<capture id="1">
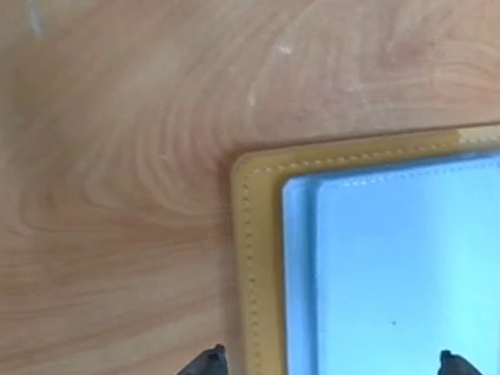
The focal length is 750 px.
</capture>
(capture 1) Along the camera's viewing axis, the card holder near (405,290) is 18.4 centimetres out.
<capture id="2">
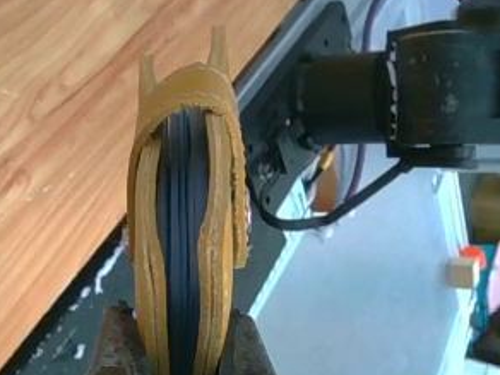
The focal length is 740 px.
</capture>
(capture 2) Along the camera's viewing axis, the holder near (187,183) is 11.2 centimetres out.
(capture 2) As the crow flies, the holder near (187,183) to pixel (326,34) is 46.8 centimetres.
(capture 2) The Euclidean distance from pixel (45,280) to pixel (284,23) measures 29.3 centimetres.
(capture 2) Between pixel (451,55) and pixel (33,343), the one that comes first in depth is pixel (33,343).
